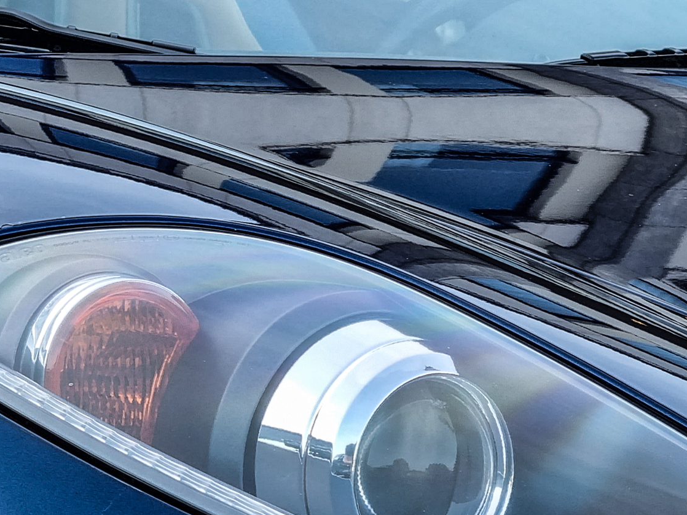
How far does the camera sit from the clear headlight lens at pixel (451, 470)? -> 76.3 cm
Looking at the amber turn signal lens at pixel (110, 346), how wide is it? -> 6.3 cm
